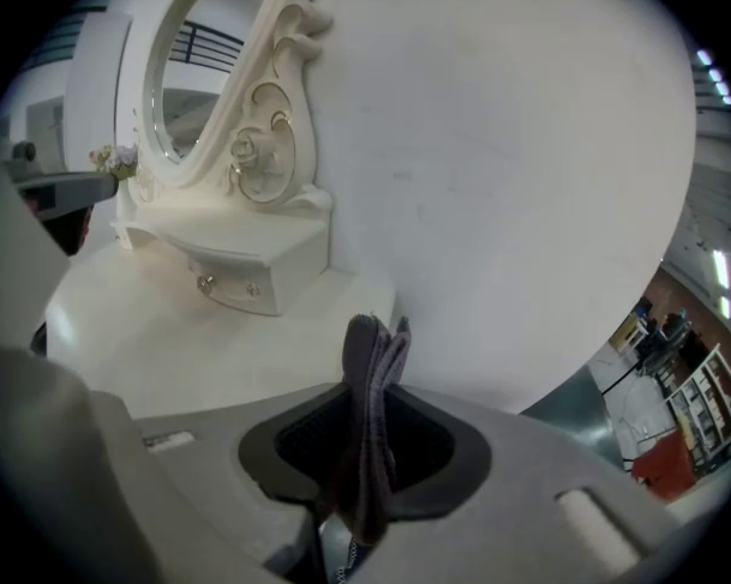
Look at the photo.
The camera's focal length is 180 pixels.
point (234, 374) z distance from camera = 14.5 centimeters
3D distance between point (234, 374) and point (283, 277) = 11.4 centimeters
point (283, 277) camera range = 19.5 centimeters
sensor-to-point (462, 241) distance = 22.7 centimeters
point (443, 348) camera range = 34.5 centimeters
